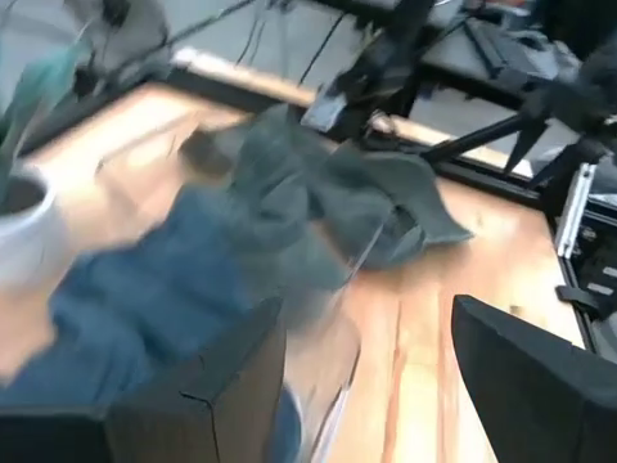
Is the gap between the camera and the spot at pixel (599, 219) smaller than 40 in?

Yes

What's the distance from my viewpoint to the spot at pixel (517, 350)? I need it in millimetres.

72 mm

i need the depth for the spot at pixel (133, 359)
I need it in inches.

9.2 in

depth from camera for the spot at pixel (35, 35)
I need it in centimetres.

254.3 cm

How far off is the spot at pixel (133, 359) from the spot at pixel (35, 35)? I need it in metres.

3.039 m

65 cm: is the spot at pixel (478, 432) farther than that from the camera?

No

